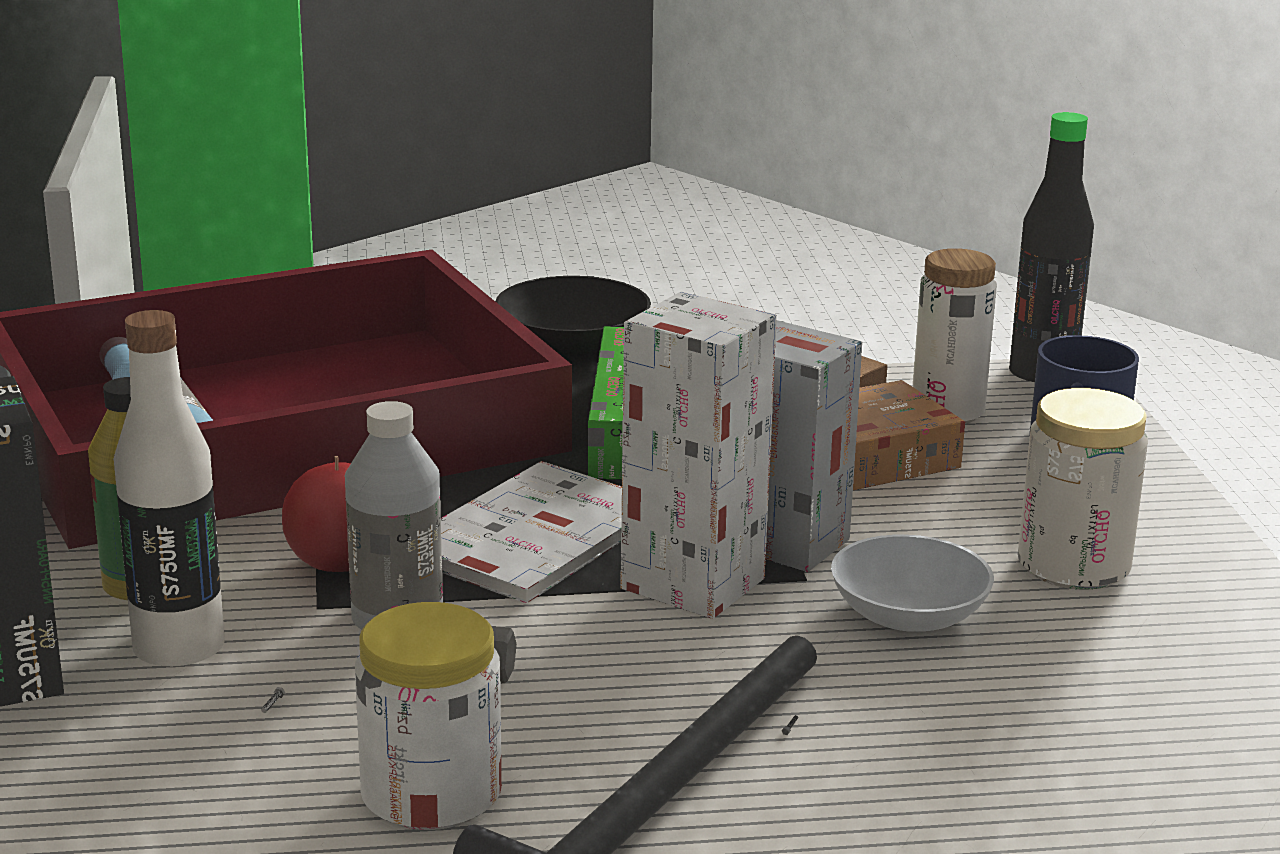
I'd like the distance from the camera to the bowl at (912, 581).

Roughly 4.7 feet from the viewpoint.

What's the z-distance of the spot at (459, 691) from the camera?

3.7 feet from the camera.

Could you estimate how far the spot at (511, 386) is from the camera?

The depth is 5.2 feet.

